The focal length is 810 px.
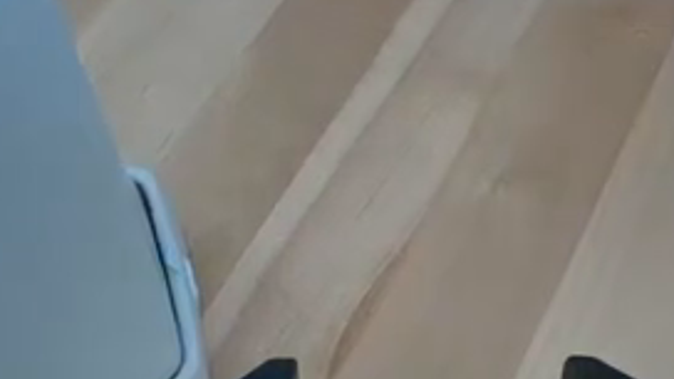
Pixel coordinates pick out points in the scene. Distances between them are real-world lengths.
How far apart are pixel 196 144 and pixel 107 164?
0.113 m

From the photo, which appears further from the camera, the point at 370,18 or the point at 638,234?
the point at 370,18

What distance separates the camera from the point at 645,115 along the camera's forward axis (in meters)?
0.265

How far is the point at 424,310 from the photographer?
0.237 meters

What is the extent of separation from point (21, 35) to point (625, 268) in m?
0.176

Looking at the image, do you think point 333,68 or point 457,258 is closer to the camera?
point 457,258

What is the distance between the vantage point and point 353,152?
0.274 metres

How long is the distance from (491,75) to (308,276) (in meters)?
0.098

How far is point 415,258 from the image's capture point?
24.8 centimetres

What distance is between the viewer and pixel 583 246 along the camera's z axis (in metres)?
0.242

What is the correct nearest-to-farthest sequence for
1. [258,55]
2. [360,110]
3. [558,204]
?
1. [558,204]
2. [360,110]
3. [258,55]

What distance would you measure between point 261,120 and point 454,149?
70mm

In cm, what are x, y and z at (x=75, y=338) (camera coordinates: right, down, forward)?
(-5.6, 3.2, 17.3)

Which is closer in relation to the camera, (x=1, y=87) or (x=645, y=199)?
(x=1, y=87)

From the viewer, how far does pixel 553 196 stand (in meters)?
0.253

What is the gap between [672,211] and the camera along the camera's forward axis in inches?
9.58

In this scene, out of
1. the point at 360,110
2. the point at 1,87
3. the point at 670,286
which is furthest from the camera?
the point at 360,110

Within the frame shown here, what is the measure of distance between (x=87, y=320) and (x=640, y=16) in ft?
0.714

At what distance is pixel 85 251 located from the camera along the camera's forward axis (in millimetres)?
170

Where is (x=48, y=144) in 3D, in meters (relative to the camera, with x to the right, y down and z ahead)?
(-0.053, -0.008, 0.151)

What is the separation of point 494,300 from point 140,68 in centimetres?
16.3

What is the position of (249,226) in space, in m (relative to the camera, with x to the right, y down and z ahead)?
(-0.028, 0.013, 0.264)

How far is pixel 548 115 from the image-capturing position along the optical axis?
0.270 metres
